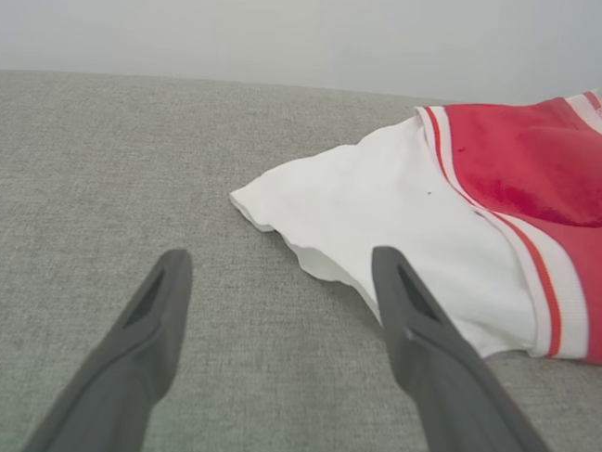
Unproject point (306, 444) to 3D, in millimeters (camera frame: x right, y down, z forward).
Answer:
(2, 69, 149)

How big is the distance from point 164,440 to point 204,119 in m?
0.20

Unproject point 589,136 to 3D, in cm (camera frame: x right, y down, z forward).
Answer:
(13.9, -4.3, 21.8)

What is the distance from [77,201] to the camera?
0.22 m

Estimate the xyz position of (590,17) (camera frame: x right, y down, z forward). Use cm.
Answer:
(30.5, -21.9, 46.2)

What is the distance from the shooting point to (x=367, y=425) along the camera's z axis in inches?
6.10

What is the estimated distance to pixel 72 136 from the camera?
10.41 inches

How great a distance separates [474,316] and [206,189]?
13.7 centimetres

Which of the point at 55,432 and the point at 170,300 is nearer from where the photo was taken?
the point at 55,432

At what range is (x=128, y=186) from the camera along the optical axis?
231 mm

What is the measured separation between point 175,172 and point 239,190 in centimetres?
4.3

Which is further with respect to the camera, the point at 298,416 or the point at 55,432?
the point at 298,416

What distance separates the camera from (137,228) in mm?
208

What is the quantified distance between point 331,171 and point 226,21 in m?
0.29

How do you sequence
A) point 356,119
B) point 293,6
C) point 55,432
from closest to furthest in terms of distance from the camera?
point 55,432
point 356,119
point 293,6

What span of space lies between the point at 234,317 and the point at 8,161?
166mm

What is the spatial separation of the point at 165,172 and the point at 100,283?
0.08 metres

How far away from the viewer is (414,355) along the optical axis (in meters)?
0.08

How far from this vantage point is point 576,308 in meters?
0.16

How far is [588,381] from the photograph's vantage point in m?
0.17

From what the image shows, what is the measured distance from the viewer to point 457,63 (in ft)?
1.60

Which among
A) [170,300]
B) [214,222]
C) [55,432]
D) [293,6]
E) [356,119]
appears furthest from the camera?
[293,6]

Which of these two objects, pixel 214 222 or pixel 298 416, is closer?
pixel 298 416
